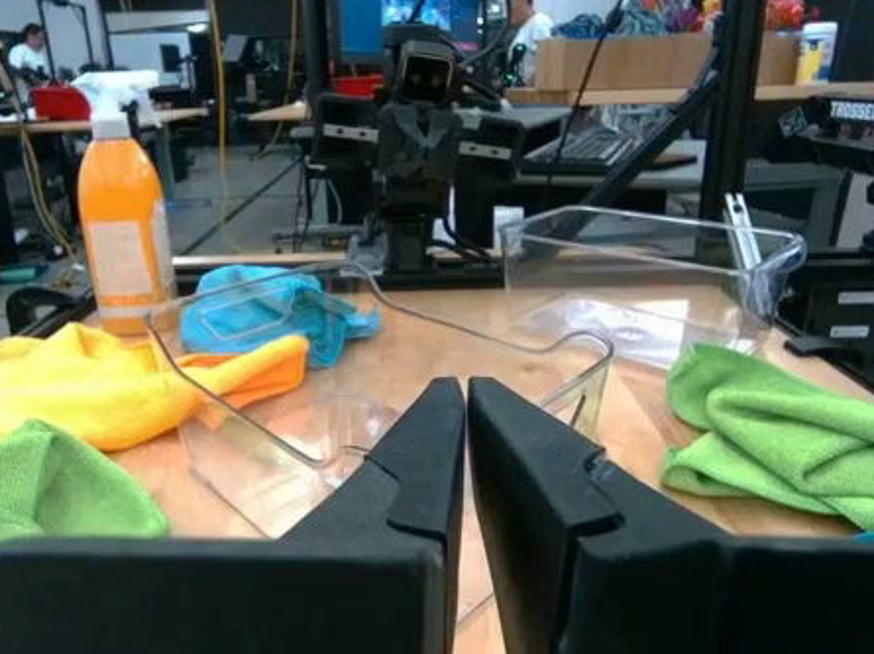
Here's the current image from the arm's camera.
To reach the green cloth located at (x=812, y=448), the hand has to go right.
Measured along the approach axis, the fingertips are short of the green cloth located at (x=812, y=448) by 9 inches.
Aligning the fingers with the green cloth located at (x=812, y=448), as seen in the wrist camera, takes a vertical move of 6 inches down.
